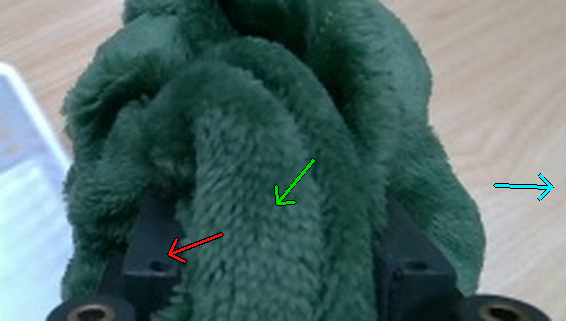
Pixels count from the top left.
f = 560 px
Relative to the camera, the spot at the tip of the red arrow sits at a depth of 7.8 centimeters.
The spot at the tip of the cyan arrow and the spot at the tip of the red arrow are 33.9 centimeters apart.
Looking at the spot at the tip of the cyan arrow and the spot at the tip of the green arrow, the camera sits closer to the spot at the tip of the green arrow.
